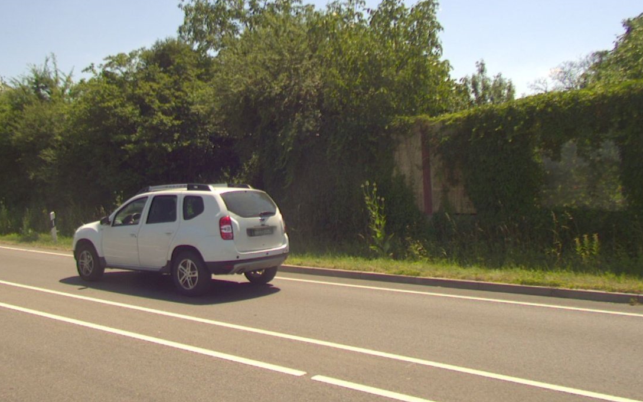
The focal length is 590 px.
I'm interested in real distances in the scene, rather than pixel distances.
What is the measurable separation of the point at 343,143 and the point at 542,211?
4.59 meters

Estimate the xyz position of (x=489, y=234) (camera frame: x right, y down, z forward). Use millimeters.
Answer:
(3340, 641, 12685)

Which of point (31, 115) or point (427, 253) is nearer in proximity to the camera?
point (427, 253)

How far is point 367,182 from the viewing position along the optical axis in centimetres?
1248

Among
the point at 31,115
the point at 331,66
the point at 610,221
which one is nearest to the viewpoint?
the point at 610,221

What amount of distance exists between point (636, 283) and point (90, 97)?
19046mm

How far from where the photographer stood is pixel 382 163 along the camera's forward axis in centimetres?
1409

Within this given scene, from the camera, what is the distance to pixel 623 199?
11727 millimetres

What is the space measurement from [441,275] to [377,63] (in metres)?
6.38

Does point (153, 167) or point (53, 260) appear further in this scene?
point (153, 167)

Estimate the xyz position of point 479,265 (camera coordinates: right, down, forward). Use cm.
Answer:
(258, 105, 1044)

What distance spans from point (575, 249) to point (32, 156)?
24.0 meters

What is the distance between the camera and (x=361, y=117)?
564 inches

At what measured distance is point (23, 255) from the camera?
14.3 m

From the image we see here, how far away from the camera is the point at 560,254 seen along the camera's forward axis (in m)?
11.4

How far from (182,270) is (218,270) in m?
0.74

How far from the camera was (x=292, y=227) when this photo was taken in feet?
25.0

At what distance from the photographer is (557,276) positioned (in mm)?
9296

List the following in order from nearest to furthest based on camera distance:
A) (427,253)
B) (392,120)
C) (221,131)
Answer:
(427,253) < (392,120) < (221,131)

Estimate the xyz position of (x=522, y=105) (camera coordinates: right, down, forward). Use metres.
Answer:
(3.83, -1.79, 12.17)

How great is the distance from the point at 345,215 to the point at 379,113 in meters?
7.89

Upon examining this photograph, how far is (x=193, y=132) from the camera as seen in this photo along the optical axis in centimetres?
2158

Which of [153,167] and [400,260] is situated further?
[153,167]
